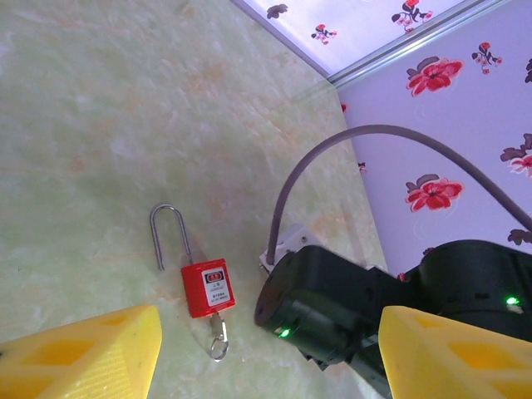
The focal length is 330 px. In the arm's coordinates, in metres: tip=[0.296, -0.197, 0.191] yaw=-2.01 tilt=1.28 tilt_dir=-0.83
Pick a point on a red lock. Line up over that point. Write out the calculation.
Red lock: at (205, 278)
Where the gripper would land: (31, 350)
Gap right in the picture: about 0.107 m
Gap up in the picture: about 0.070 m
Picture right, in the arm's axes = (cos(yaw), sin(yaw)) = (cos(-2.01), sin(-2.01)) = (-0.425, -0.905)
Picture up, in the arm's axes = (-sin(yaw), cos(yaw)) = (0.905, -0.425)
Move = gap right * picture right + gap up * picture up = 0.107 * (-0.425, -0.905) + 0.070 * (0.905, -0.425) = (0.018, -0.127) m
New position = tip + move = (0.296, -0.197) + (0.018, -0.127) = (0.314, -0.324) m
Length of the move = sqrt(0.018^2 + (-0.127)^2) = 0.128 m
Already lined up (within 0.02 m)? 0.128 >= 0.02, so no
